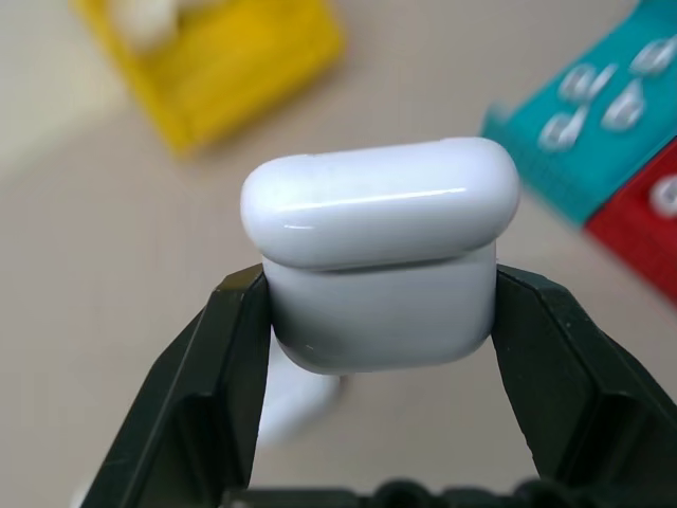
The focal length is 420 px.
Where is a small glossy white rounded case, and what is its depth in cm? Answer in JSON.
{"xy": [374, 238], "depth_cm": 7.5}
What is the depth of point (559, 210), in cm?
21.8
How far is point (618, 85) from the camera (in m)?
0.243
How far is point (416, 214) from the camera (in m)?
0.074
